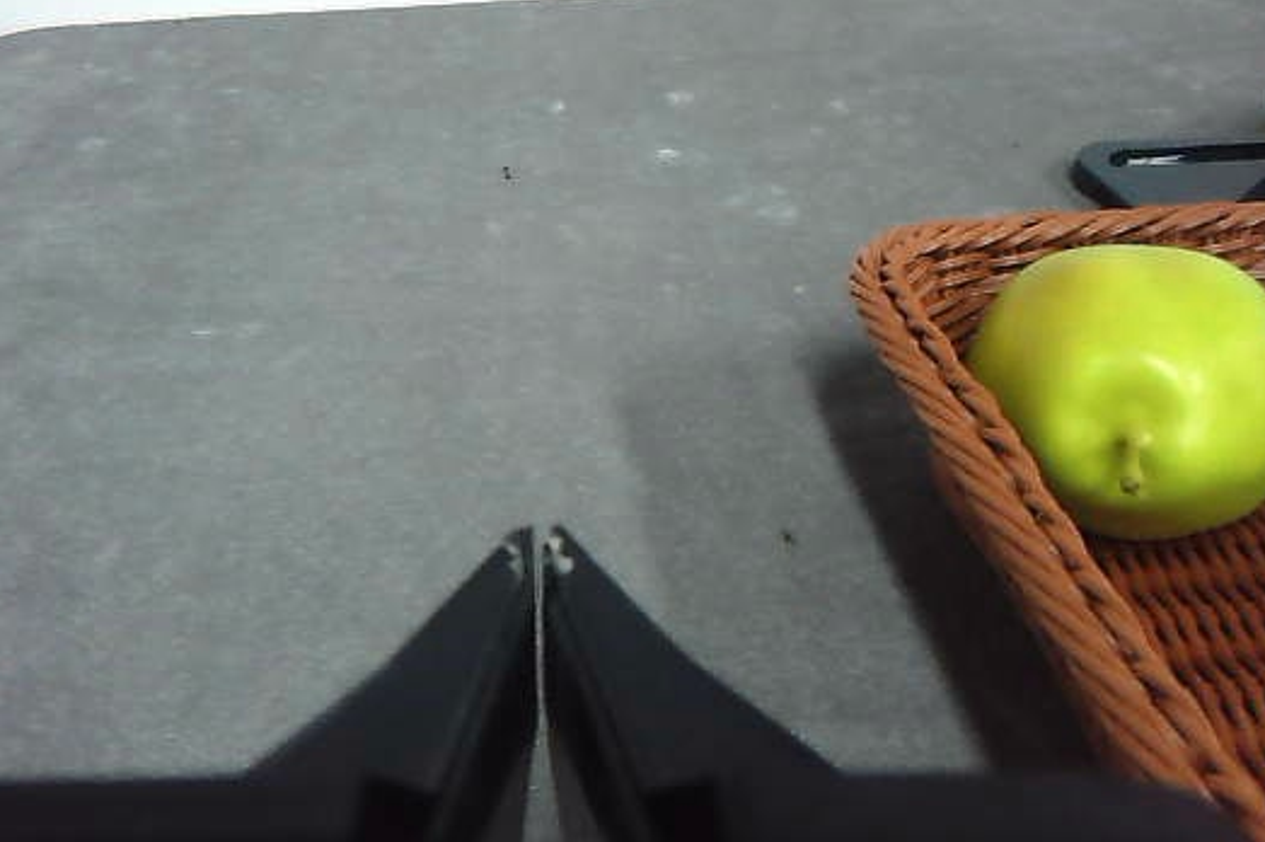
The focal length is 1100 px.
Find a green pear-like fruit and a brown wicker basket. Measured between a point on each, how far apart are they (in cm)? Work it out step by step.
Green pear-like fruit: pixel (1135, 364), depth ≈ 23.5 cm
Brown wicker basket: pixel (1130, 642), depth ≈ 19.1 cm
Gap across the image ≈ 5.3 cm
Depth gap = 23.5 - 19.1 = 4.4 cm
Total distance = √(gap across the image² + depth gap²) = √(5.3² + 4.4²) = 6.9 cm
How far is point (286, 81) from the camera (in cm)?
62.2
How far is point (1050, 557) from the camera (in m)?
0.207
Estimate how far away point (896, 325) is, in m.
0.274
